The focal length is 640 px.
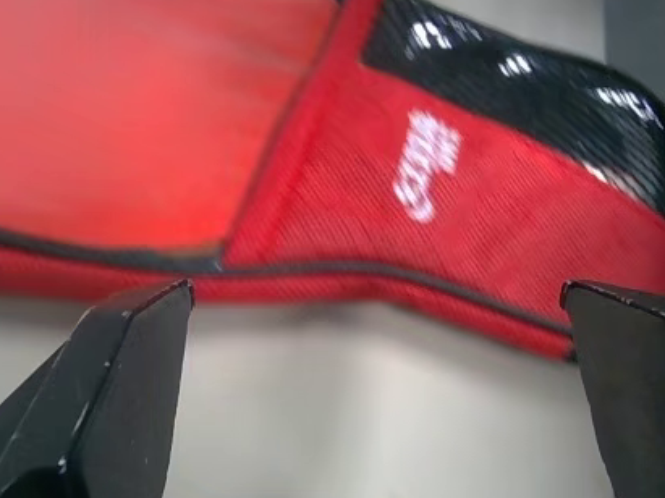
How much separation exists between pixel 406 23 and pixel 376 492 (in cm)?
15.4

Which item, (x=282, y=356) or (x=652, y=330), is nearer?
(x=652, y=330)

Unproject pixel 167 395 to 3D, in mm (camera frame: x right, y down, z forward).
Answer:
(-23, 21, 90)

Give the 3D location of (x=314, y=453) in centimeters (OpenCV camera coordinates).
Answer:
(-0.4, 5.0, 15.5)

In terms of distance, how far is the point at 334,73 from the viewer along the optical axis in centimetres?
20.3

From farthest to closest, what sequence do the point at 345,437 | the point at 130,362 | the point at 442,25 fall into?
1. the point at 442,25
2. the point at 345,437
3. the point at 130,362

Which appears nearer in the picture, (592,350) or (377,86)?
(592,350)

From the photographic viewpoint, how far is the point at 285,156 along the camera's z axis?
0.18 meters

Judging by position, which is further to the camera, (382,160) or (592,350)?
(382,160)

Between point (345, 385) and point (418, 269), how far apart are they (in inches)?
1.44

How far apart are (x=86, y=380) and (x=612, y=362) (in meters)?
0.07

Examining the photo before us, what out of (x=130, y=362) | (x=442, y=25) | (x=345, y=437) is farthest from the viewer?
(x=442, y=25)

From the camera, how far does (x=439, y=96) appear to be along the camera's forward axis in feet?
0.68

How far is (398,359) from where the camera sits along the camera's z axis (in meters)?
0.18

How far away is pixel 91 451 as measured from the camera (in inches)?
2.43

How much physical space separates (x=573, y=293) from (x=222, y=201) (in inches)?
3.88

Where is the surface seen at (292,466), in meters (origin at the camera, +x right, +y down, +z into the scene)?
(-0.010, 0.052, 0.151)

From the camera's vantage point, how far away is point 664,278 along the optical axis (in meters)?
0.19

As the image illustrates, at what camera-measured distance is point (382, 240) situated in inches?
6.83

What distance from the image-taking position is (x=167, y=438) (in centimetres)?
8.8

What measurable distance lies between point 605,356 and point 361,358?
0.09 m

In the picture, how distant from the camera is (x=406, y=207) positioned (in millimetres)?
180
